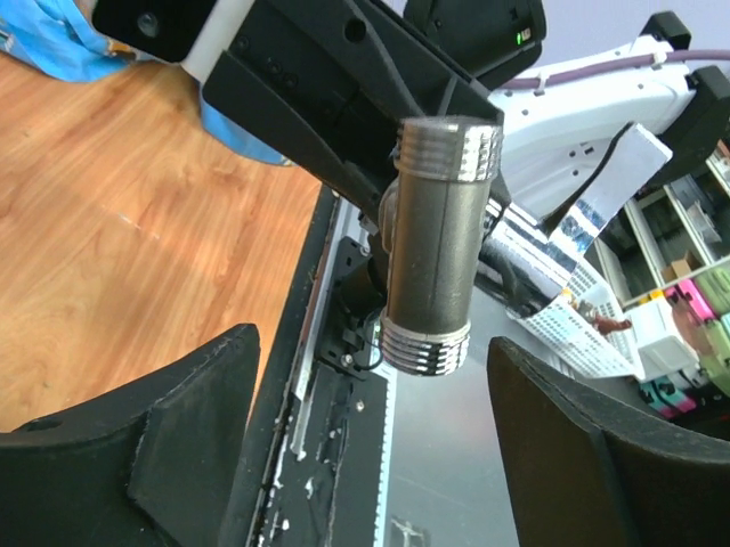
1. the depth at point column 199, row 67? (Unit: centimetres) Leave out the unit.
20.3
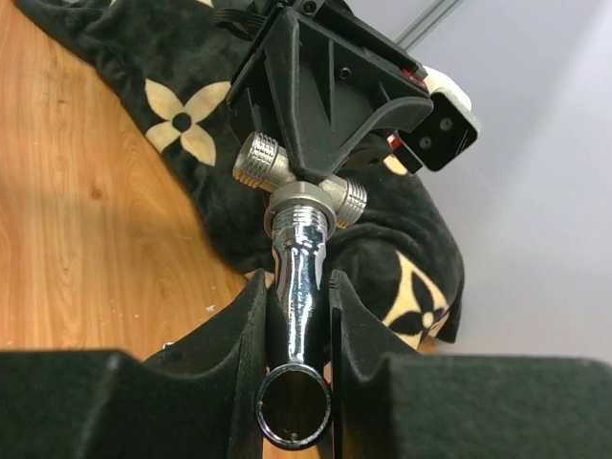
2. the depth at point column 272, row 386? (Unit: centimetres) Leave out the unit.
9.1
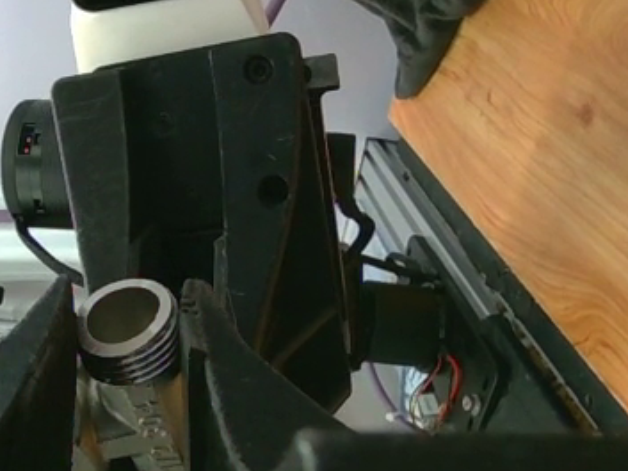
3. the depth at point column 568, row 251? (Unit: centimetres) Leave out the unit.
47.8
